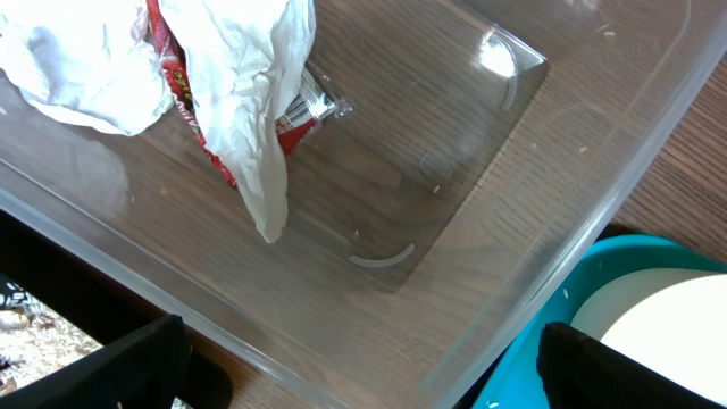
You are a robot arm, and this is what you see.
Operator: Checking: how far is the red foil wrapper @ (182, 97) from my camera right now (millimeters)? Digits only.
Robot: 174
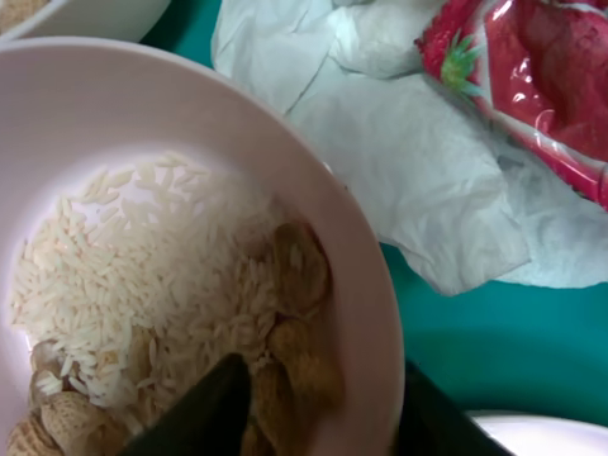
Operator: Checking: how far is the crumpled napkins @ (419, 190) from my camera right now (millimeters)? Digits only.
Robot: 106
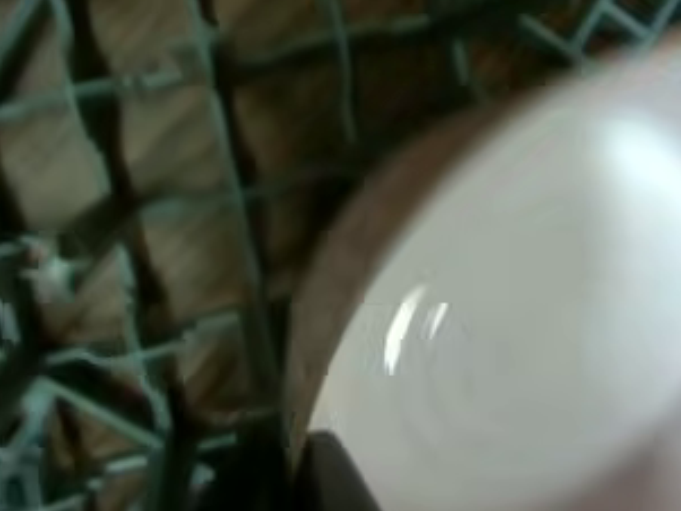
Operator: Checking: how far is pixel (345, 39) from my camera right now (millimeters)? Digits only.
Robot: 222
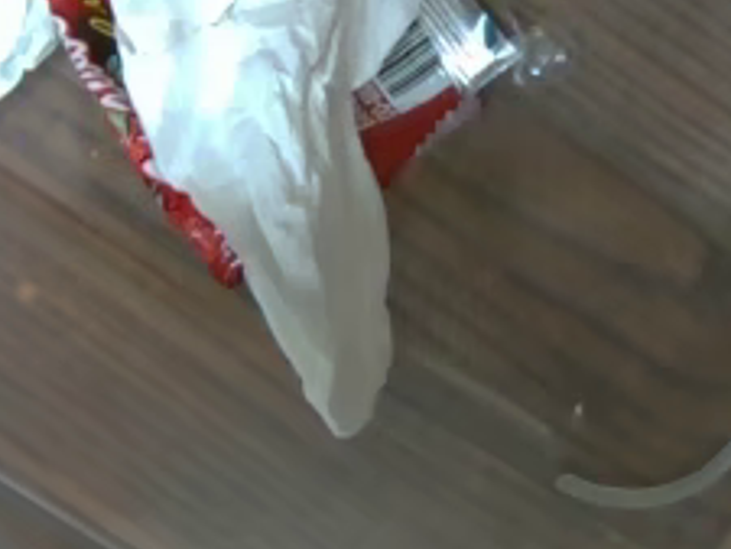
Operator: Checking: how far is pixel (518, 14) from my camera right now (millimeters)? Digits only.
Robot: 210
